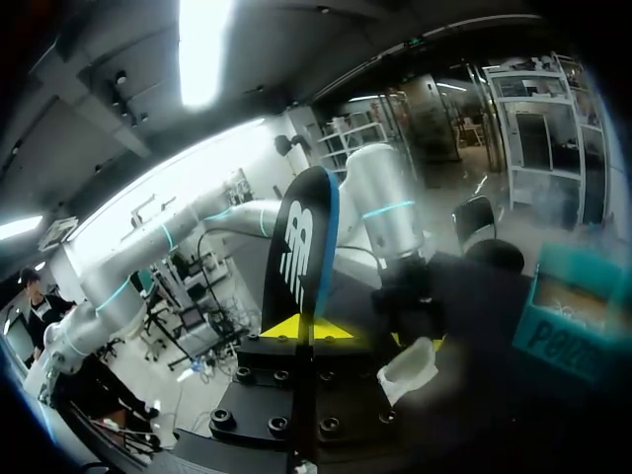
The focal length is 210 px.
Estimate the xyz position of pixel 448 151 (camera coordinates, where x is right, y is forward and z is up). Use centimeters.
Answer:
(351.2, 405.2, 221.2)

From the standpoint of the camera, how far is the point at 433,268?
0.685m

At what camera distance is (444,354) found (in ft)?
1.288

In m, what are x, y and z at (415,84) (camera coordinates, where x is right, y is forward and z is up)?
(2.580, 3.540, 3.775)

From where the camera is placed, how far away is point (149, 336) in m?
2.391

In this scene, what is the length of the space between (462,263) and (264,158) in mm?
4854

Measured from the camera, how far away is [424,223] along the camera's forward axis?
2.449 m

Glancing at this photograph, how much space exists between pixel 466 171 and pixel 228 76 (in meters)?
5.121

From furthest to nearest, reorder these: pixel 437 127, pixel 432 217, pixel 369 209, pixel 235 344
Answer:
pixel 437 127 > pixel 432 217 > pixel 235 344 > pixel 369 209

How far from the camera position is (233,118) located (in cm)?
413.7

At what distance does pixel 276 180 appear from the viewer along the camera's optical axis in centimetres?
498.3

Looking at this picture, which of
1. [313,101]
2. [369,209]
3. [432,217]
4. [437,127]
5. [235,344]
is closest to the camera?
[369,209]

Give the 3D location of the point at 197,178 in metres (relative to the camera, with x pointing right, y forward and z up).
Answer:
(-2.534, 4.135, 1.393)

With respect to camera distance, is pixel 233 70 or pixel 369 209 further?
pixel 233 70

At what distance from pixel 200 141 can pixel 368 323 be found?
4927mm

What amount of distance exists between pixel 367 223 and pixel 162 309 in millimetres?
3908

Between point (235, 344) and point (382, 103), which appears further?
point (382, 103)

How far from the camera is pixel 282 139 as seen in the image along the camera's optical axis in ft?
14.678

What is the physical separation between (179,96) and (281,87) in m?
2.645

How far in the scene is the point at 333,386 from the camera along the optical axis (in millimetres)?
63

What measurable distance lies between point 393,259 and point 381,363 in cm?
33.4

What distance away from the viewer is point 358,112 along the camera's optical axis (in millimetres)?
4346

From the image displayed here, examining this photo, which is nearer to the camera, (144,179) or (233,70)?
(233,70)
